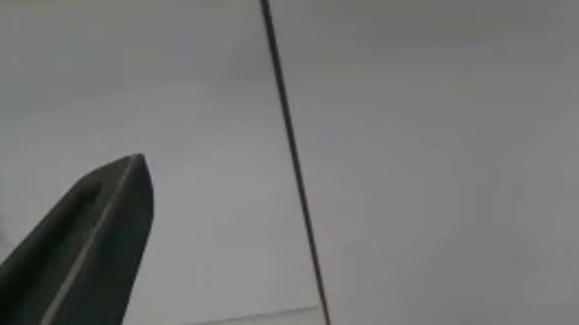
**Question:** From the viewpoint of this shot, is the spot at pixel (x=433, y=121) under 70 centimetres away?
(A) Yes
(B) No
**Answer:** A

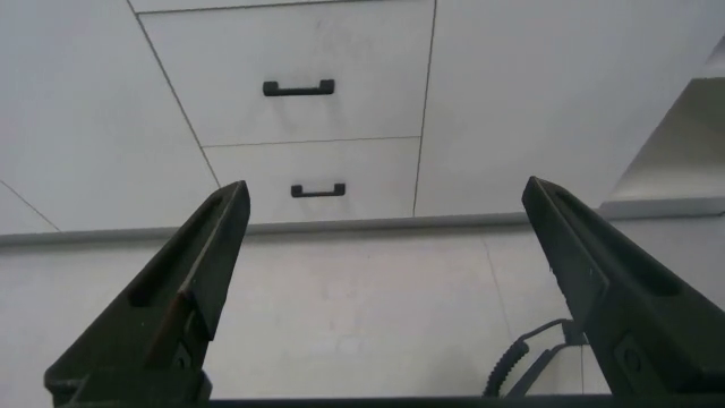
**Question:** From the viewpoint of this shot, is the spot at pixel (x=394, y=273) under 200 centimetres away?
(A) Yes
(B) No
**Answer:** A

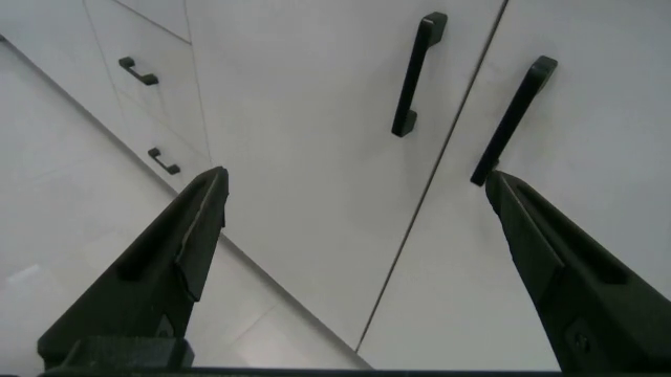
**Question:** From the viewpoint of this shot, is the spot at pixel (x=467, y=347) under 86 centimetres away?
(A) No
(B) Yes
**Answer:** B

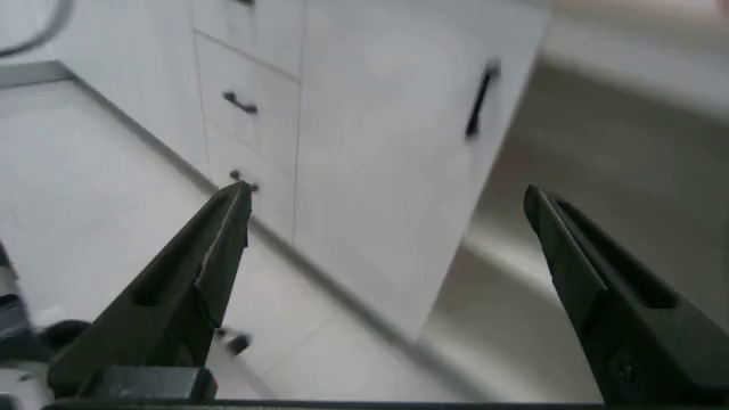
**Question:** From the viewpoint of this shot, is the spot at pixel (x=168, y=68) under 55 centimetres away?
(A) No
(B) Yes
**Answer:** A

